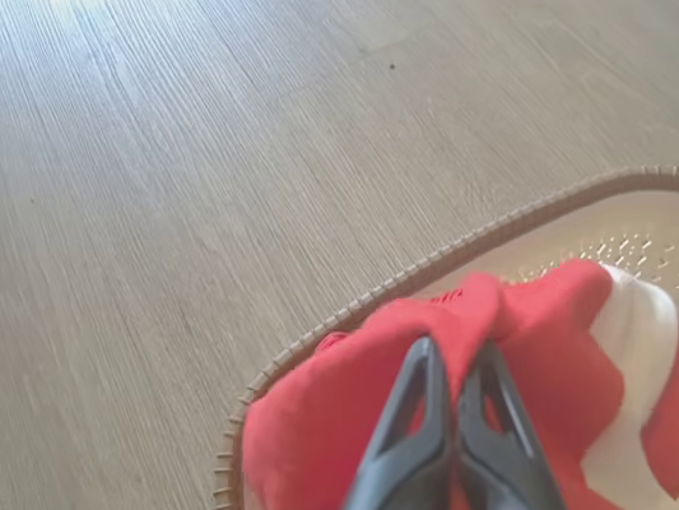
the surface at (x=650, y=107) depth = 49.3 centimeters
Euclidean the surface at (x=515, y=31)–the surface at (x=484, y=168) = 16.0 centimeters
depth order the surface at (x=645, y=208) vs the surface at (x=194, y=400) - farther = the surface at (x=194, y=400)
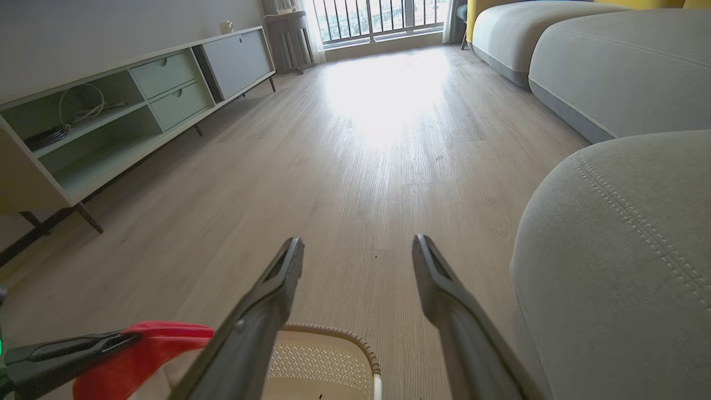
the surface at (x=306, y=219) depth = 85.7 centimeters
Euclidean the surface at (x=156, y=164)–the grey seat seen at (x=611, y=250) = 181.0 centimeters
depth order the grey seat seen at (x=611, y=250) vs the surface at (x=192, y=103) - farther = the surface at (x=192, y=103)
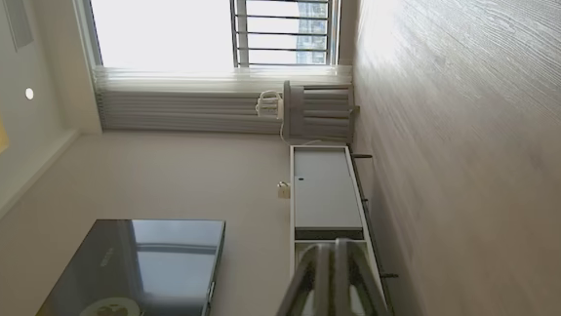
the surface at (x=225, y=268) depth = 233.3 centimeters
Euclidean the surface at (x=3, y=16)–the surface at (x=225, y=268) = 248.6 centimeters
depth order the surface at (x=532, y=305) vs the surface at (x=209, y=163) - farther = the surface at (x=209, y=163)
